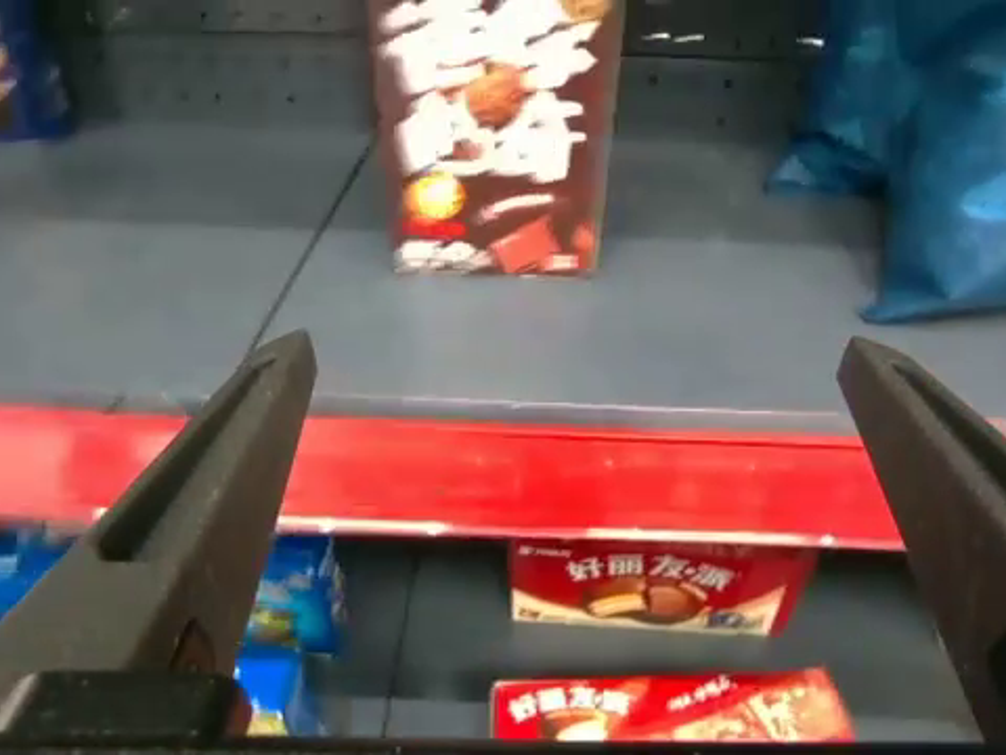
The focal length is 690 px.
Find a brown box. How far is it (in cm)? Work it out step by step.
Pixel: (497, 70)
Endpoints: (382, 137), (610, 137)
Span in the image = 610 − 382 = 228 px
Physical span ≈ 9.8 cm
Depth = focal length × physical span / span in the image = 690 × 9.8 / 228 = 29.7 cm
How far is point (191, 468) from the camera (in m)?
0.091
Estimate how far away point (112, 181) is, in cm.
40.0
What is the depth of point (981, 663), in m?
0.085
